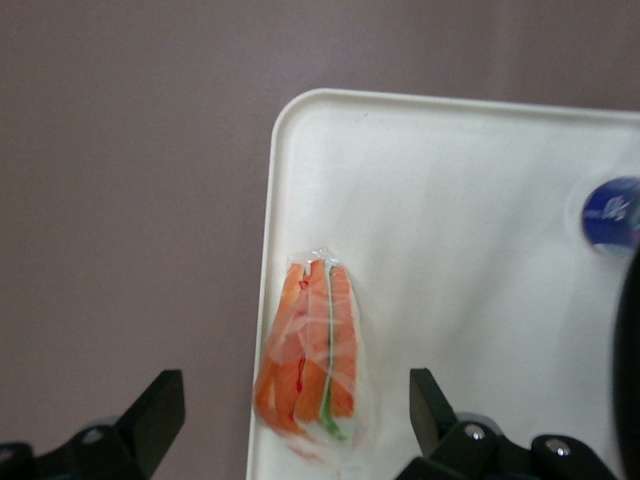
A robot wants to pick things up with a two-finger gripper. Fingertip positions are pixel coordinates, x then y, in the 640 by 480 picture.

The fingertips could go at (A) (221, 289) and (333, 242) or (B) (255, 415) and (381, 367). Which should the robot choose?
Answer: B

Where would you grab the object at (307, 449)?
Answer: [[242, 356], [378, 374]]

